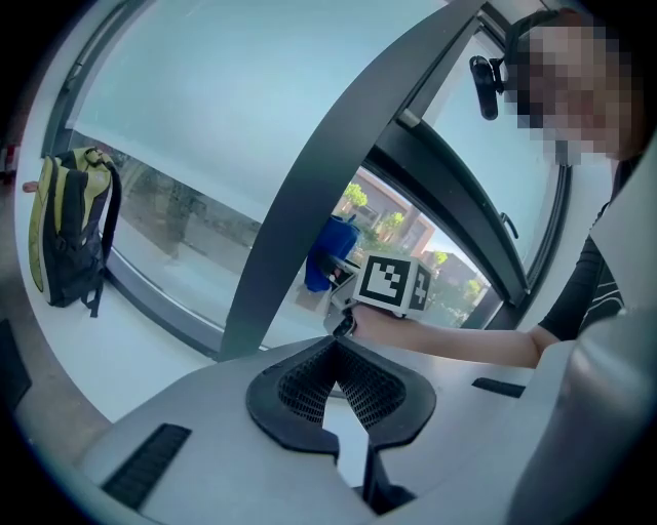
The distance between the camera and the spot at (463, 246) comes out to 36.3 cm.
The picture puts the cloth at pixel (329, 250) at a depth of 27.7 cm.
From the lens, the spot at (203, 193) is about 27.1 cm away.
